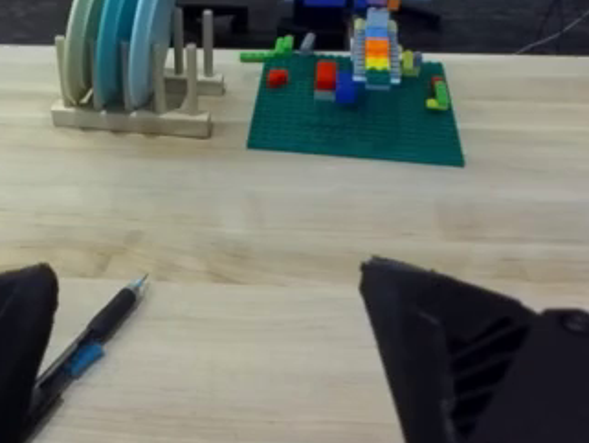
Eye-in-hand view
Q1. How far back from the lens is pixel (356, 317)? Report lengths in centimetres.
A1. 38.7 centimetres.

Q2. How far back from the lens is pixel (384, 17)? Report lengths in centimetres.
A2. 51.7 centimetres.

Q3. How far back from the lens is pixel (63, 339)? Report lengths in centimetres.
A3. 35.5 centimetres.

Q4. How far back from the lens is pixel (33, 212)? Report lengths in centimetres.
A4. 43.5 centimetres.

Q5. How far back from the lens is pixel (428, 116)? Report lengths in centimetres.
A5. 56.0 centimetres.

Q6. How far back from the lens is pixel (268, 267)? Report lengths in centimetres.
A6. 41.3 centimetres.

